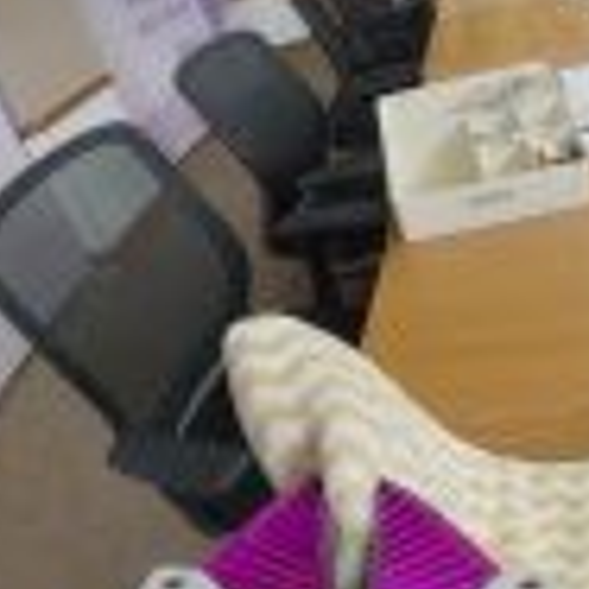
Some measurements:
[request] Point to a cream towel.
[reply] [535, 503]
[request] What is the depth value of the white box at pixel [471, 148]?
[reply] 59.8 centimeters
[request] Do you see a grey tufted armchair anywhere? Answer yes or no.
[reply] no
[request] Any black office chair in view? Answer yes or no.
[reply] yes
